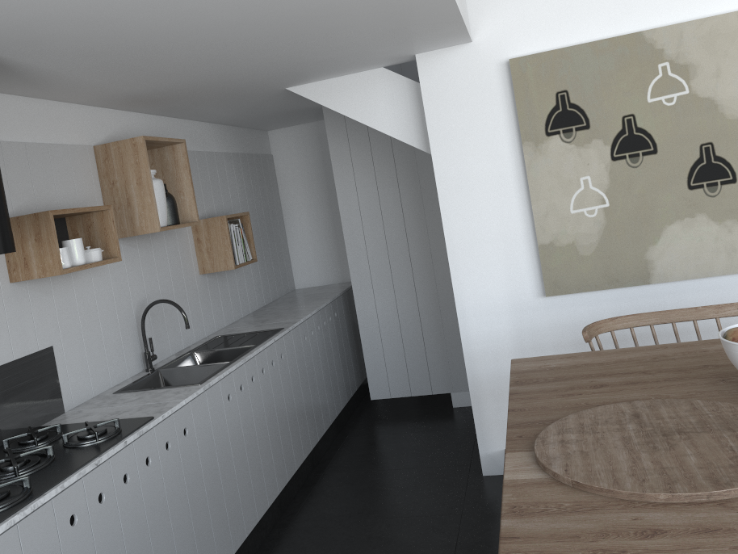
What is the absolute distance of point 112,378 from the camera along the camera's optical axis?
3.45 m

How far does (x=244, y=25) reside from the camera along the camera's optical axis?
8.31 ft

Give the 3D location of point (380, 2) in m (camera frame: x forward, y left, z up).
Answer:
(2.56, -0.04, 1.01)

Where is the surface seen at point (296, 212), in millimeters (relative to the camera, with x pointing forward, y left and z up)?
(6142, 628, 557)

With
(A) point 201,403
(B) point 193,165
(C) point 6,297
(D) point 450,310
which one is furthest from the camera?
(D) point 450,310

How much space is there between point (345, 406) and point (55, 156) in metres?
2.88

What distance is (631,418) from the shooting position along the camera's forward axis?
1.95 meters

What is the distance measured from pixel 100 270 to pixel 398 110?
1.80 metres

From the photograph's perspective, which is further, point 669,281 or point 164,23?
point 669,281

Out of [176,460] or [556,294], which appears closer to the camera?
[176,460]

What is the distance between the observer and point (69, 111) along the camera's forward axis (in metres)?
3.35

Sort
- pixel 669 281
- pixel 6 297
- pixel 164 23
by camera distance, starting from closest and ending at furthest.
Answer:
pixel 164 23 → pixel 6 297 → pixel 669 281

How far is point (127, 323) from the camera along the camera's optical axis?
3.63 metres

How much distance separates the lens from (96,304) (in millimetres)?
3387

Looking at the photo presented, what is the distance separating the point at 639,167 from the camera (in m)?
3.53

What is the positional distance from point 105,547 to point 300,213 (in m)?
4.05

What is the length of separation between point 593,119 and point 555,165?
11.3 inches

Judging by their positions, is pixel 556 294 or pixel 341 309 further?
pixel 341 309

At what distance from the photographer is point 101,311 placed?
342cm

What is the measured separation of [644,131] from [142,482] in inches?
108

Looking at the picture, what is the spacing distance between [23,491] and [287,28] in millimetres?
1840

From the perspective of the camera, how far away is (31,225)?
109 inches

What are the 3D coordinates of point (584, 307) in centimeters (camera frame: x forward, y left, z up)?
(374, -110, -15)
